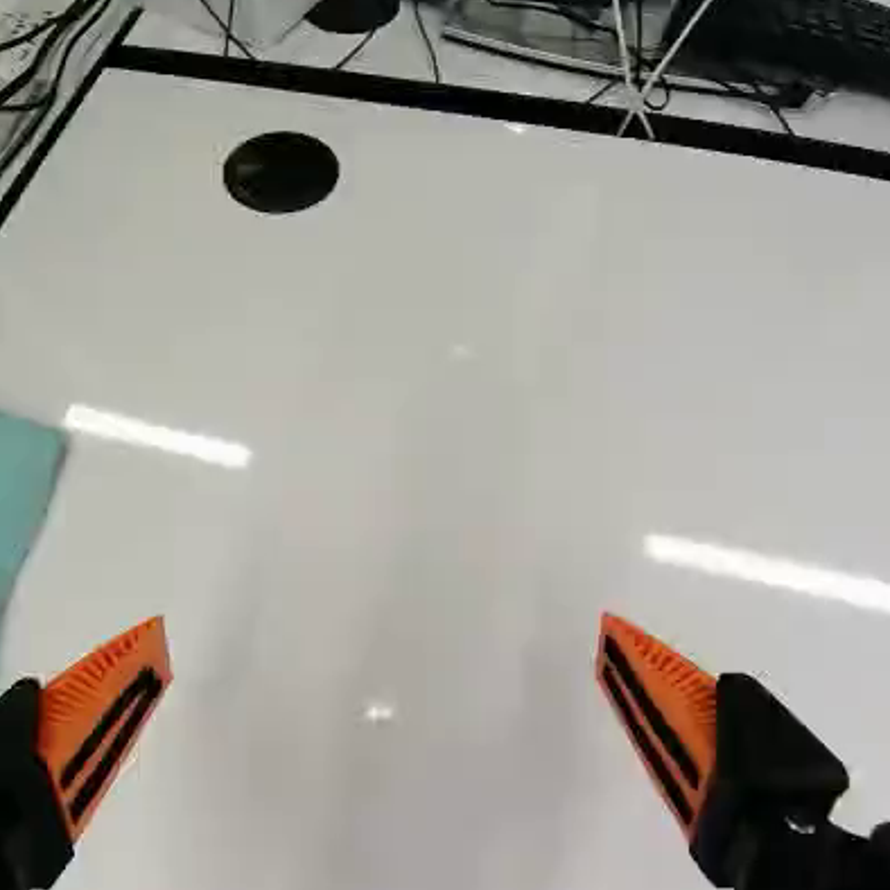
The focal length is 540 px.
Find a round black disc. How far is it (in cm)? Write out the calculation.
Pixel: (276, 172)
Opposite edges: (224, 172), (337, 172)
Size in the image = 337 − 224 = 113 px
True size ≈ 8.5 cm
Distance = focal length × true size ÷ size in the image = 540 × 8.5 ÷ 113 = 40.6 cm
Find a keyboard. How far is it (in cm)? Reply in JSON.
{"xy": [778, 28], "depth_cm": 42.2}
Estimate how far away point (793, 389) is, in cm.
33.5
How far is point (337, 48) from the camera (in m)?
0.457
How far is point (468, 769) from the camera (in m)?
0.246
